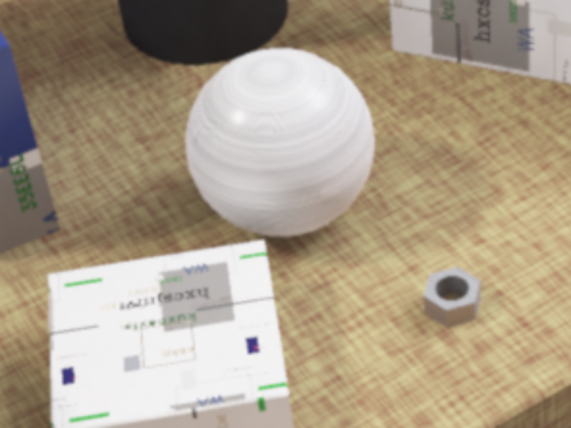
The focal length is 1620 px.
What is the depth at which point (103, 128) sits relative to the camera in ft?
2.302

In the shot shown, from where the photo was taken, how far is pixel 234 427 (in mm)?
559

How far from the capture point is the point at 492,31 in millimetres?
690

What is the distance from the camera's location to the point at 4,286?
2.098 feet

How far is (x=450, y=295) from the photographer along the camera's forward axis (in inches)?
24.07

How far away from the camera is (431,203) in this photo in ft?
2.127

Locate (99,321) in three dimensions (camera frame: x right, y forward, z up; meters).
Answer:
(-0.065, 0.584, -0.038)

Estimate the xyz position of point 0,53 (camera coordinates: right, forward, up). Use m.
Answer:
(-0.101, 0.594, 0.058)

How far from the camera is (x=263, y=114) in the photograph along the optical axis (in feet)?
1.950

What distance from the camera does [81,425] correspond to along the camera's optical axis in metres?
0.551

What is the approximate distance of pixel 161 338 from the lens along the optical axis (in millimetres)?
575
